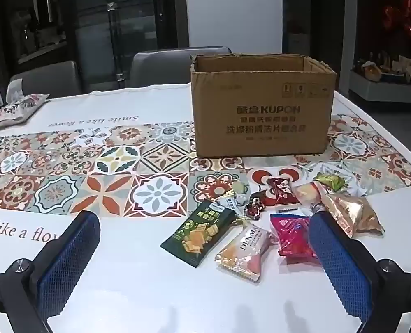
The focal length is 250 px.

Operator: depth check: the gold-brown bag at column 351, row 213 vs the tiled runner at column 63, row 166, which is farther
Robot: The tiled runner.
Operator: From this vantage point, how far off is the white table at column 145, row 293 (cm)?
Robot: 24.2 centimeters.
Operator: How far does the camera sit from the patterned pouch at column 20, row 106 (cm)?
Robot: 62.0 centimeters.
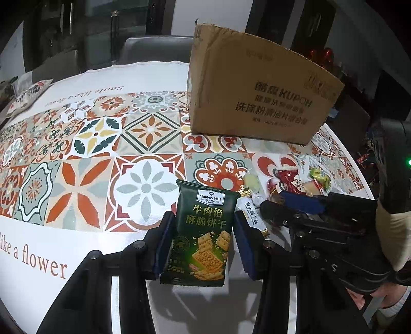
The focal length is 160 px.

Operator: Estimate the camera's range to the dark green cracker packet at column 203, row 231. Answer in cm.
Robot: 11.0 centimeters.
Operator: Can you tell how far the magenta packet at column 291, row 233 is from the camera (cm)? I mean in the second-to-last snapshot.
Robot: 27.0 centimeters.
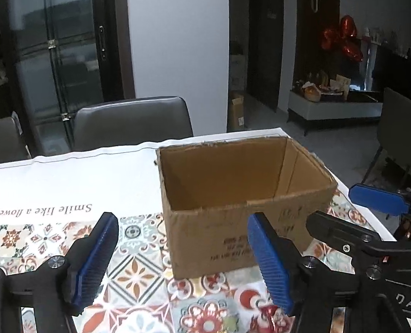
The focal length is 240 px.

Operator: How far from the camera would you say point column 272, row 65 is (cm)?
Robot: 277.3 centimeters.
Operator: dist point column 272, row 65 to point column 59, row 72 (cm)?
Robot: 250.6 centimeters.
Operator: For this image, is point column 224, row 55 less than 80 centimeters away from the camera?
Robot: Nope.
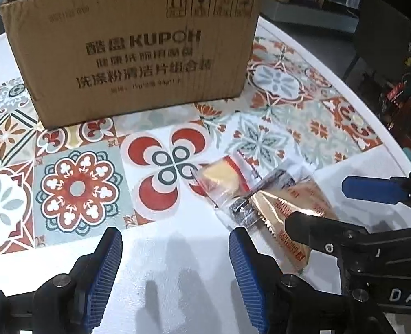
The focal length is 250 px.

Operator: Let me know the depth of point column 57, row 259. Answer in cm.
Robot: 16.3 centimeters.
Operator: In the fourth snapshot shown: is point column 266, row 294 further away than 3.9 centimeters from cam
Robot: Yep.
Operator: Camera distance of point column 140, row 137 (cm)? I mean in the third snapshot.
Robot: 70.4 centimeters.
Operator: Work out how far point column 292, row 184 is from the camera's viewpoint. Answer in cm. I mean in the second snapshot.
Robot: 17.8 centimeters.
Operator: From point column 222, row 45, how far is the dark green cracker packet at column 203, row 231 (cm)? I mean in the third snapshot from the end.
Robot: 17.2 centimeters.
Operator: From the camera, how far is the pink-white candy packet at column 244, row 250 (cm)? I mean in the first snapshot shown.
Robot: 25.7 centimeters.
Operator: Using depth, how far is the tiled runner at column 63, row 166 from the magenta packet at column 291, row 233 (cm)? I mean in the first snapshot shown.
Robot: 41.7 centimeters.
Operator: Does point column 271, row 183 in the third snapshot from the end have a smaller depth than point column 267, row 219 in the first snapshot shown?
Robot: Yep.
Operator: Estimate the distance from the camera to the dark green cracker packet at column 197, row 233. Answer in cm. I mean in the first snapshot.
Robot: 29.0 centimeters.
